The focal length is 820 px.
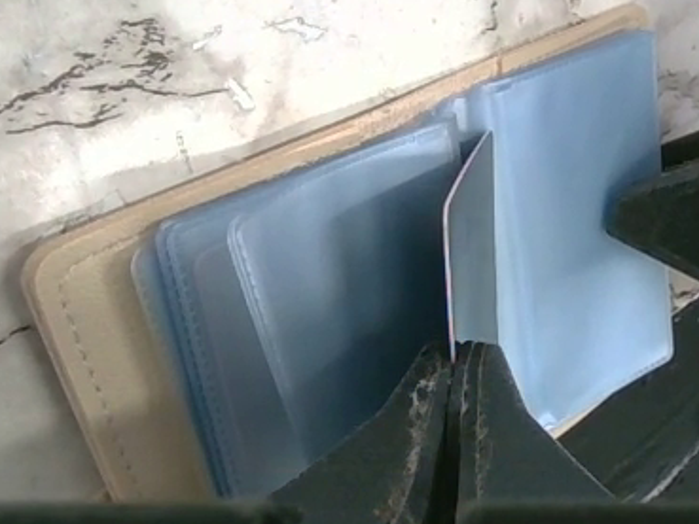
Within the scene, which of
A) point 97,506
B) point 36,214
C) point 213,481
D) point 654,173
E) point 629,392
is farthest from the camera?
point 629,392

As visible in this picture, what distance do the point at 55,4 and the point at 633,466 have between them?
0.222m

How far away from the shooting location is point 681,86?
22.7 centimetres

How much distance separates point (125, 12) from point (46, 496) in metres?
0.072

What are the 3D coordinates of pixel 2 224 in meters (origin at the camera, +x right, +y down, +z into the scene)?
(-0.045, -0.005, 0.119)

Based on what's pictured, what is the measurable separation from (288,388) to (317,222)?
0.029 meters

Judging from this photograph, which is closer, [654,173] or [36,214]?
[36,214]

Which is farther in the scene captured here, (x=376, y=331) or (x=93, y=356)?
(x=376, y=331)

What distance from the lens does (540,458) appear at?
8.8 centimetres

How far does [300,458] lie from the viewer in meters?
0.148

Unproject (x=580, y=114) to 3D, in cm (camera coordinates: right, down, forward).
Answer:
(5.3, -3.4, 18.2)

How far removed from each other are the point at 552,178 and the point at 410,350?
55 mm

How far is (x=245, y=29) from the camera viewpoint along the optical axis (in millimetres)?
134

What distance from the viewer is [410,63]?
15.8 centimetres

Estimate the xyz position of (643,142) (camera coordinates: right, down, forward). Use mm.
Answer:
(73, -30, 196)

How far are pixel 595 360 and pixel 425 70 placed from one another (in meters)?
0.091

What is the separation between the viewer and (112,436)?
13.5 centimetres

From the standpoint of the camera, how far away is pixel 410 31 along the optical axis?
6.13 inches

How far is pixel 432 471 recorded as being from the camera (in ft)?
0.290

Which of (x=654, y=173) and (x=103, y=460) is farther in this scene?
(x=654, y=173)

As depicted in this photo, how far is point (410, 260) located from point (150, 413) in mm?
51

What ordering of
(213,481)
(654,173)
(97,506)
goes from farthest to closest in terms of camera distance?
(654,173) → (213,481) → (97,506)

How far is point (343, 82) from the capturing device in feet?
0.489
